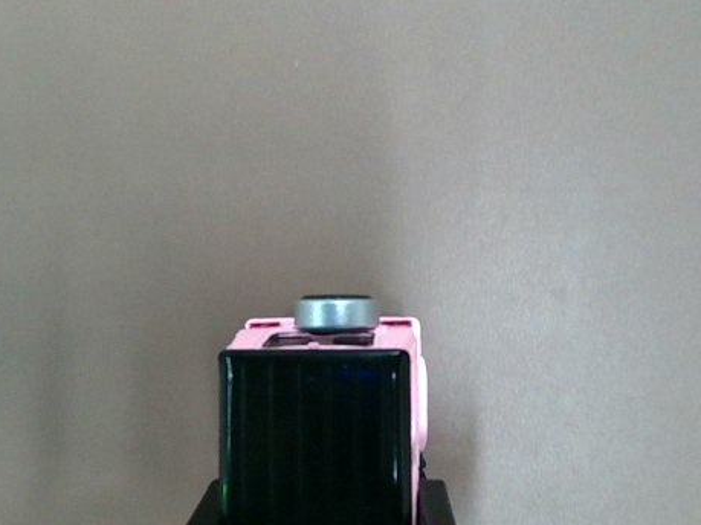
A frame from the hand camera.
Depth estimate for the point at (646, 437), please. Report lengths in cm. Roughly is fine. In camera coordinates, the point at (646, 437) has a depth of 17 cm.
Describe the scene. A boxy pink object with a glossy black panel and a round silvery piece at its top sits at the bottom of the view. Dark parts, probably gripper fingers, show on either side of it. The background is a plain greyish-beige surface.
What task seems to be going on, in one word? Grasping
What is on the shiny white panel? The shiny panel is black, not white.
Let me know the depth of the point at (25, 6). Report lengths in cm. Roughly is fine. Along the camera's viewing axis, the point at (25, 6) is 19 cm out.
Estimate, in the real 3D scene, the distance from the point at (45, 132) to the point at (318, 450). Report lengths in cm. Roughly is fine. Taking depth into account, the point at (45, 132) and the point at (318, 450) are 14 cm apart.
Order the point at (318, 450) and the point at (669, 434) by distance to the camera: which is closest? Weighing the point at (318, 450) against the point at (669, 434) for camera distance, the nearer is the point at (318, 450).
